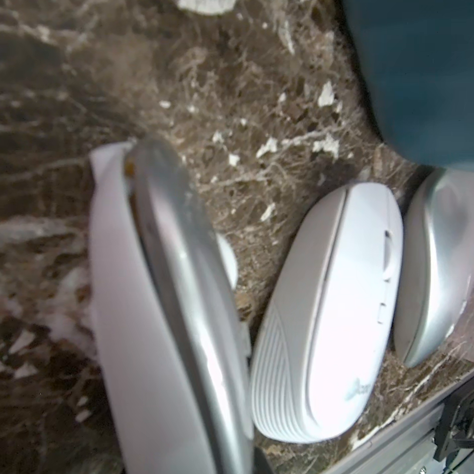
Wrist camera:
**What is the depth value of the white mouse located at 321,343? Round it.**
Approximately 11 centimetres.

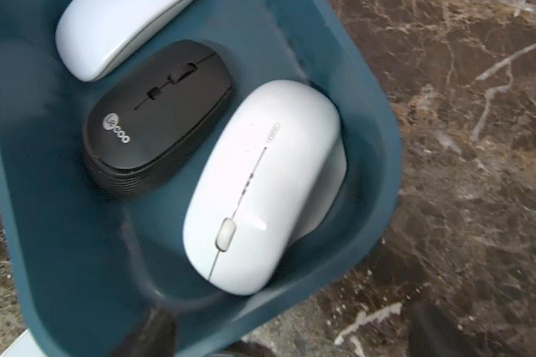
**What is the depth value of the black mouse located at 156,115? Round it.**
Approximately 19 centimetres.

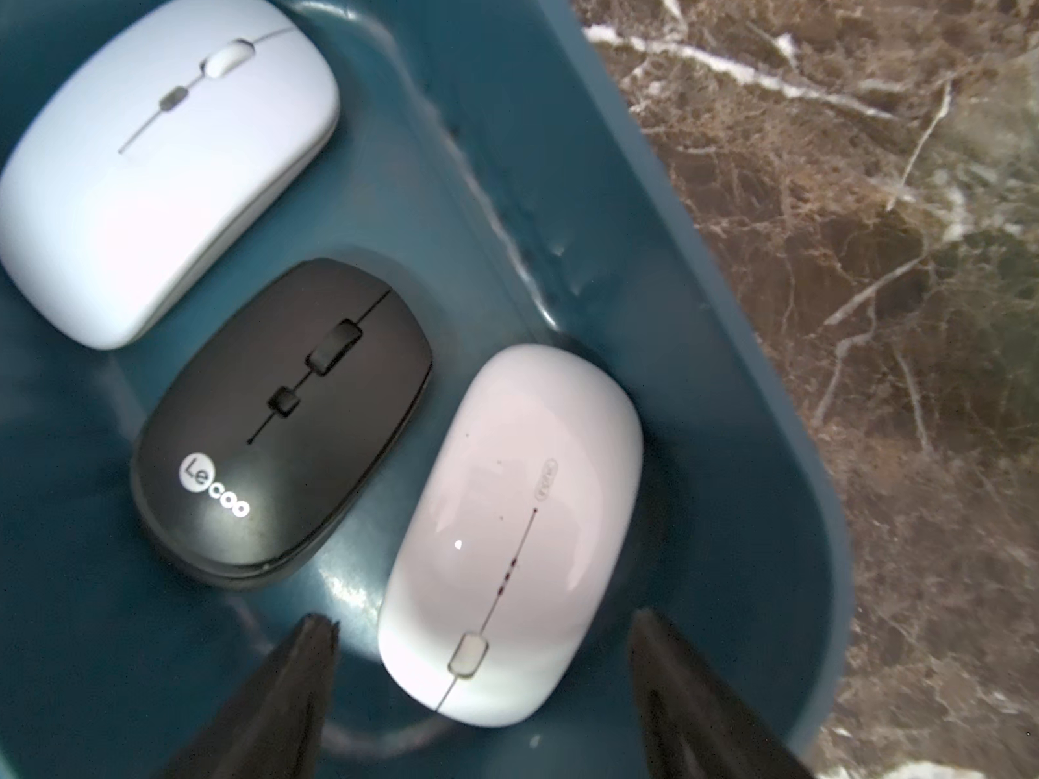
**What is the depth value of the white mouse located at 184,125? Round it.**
Approximately 12 centimetres.

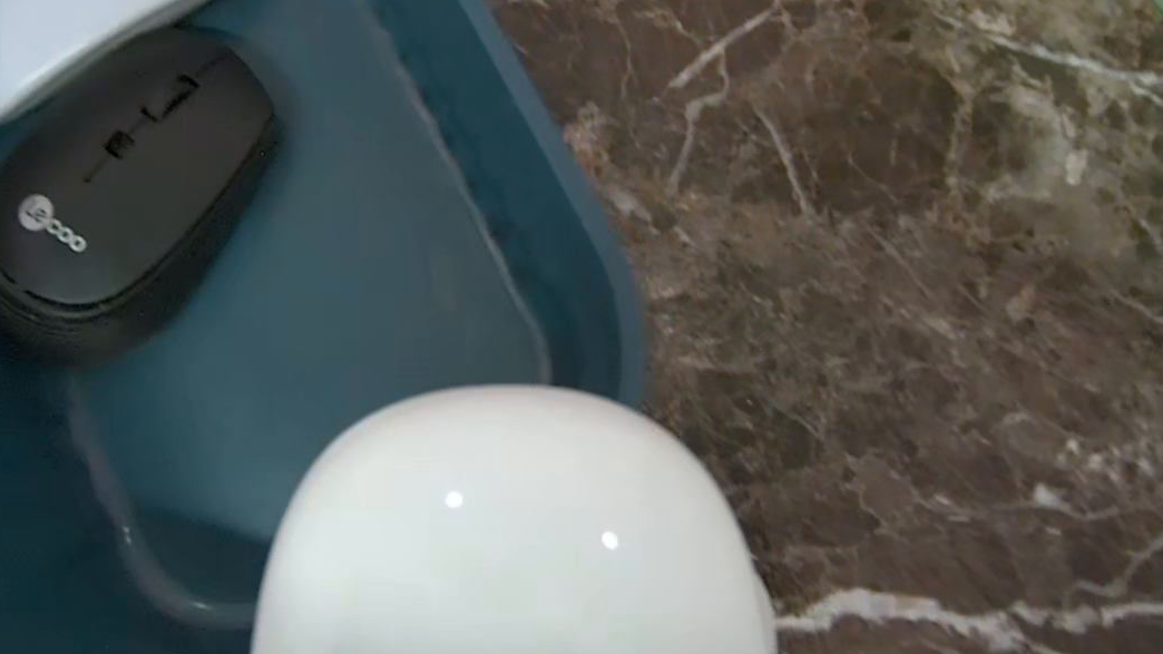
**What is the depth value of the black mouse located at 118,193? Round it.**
Approximately 21 centimetres.

